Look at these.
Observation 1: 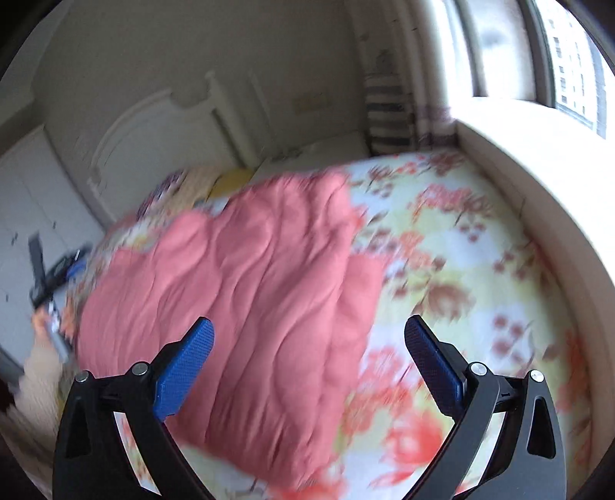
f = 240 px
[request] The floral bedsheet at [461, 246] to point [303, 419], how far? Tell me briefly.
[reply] 8.9 inches
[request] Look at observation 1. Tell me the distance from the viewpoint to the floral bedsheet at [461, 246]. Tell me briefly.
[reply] About 8.6 inches.
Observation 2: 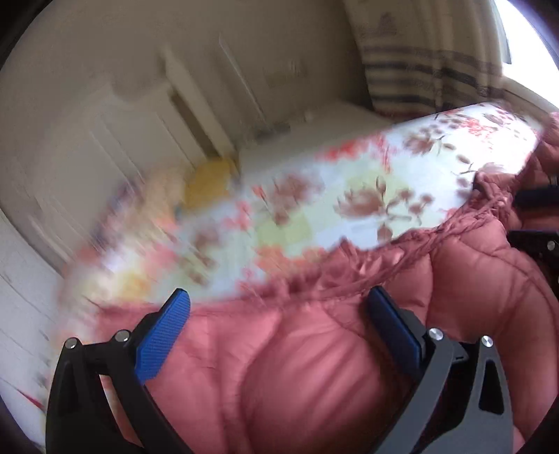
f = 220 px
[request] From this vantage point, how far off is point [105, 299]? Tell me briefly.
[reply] 8.9 inches, roughly.
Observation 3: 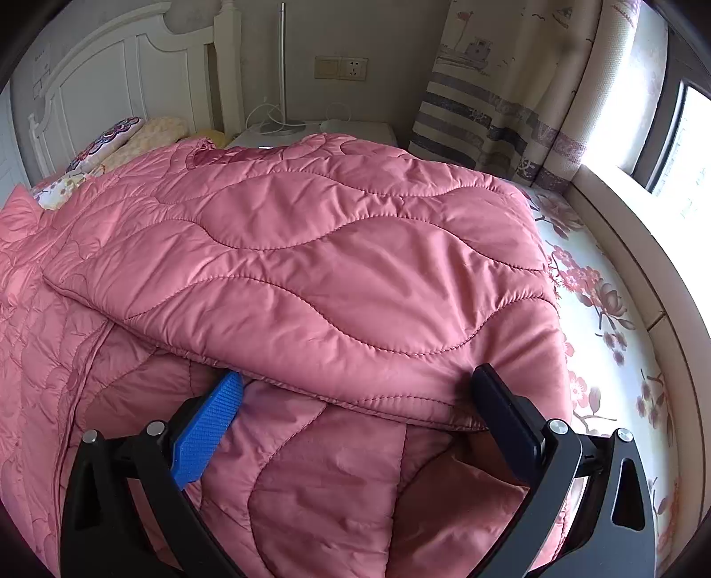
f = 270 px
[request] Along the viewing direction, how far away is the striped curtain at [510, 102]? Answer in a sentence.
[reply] It's roughly 14.1 inches from the lens.
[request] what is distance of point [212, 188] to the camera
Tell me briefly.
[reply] Looks like 6.5 inches.
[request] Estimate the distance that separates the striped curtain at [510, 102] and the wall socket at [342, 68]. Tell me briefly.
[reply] Close to 24.2 inches.
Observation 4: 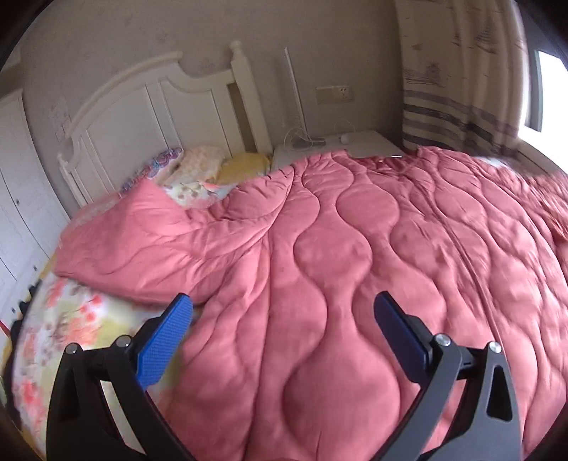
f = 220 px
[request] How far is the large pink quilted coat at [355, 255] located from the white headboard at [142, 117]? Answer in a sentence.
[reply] That's roughly 47.4 inches.
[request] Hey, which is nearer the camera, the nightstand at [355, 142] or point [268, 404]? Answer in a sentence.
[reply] Point [268, 404] is closer to the camera.
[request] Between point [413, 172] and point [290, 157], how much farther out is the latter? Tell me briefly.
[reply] Roughly 22.3 inches.
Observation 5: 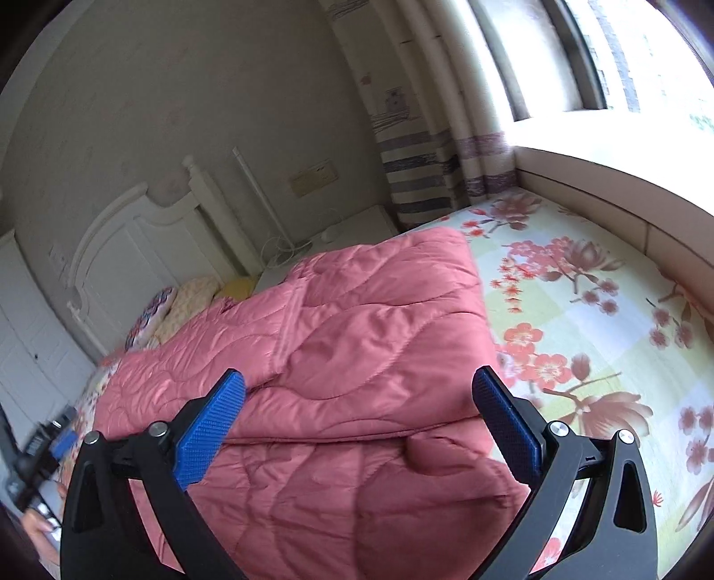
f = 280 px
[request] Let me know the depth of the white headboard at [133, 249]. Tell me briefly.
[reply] Somewhere near 38.8 inches.
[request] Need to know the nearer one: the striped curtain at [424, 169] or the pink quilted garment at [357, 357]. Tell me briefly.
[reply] The pink quilted garment, I think.
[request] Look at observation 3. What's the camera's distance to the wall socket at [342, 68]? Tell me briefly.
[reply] Somewhere near 27.0 inches.
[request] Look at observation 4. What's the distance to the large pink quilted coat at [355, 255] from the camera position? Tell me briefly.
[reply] Roughly 7.9 inches.
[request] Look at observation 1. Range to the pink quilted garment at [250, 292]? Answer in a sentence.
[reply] Its depth is about 9.7 inches.
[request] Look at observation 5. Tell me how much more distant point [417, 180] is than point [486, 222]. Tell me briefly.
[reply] Around 14.5 inches, I think.
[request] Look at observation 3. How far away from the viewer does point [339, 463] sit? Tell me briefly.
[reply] 3.3 inches from the camera.
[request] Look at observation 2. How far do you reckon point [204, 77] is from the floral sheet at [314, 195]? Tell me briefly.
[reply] About 31.4 inches apart.
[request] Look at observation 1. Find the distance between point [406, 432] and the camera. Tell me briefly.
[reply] Approximately 4.9 inches.
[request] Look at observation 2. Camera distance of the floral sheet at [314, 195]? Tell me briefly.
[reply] Close to 9.6 inches.
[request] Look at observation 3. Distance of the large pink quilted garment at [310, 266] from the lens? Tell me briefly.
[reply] 4.7 inches, roughly.
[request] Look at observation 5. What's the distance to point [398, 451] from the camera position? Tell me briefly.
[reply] Looks like 4.8 inches.
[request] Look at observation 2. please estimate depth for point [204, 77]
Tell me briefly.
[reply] 26.5 inches, roughly.
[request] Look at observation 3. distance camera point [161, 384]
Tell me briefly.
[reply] 3.8 inches.
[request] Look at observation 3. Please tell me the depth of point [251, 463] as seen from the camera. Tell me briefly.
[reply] Looks like 3.2 inches.
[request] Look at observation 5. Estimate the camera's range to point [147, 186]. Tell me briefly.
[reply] Somewhere near 34.5 inches.
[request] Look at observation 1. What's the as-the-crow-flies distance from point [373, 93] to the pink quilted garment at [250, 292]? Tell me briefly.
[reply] approx 29.7 inches
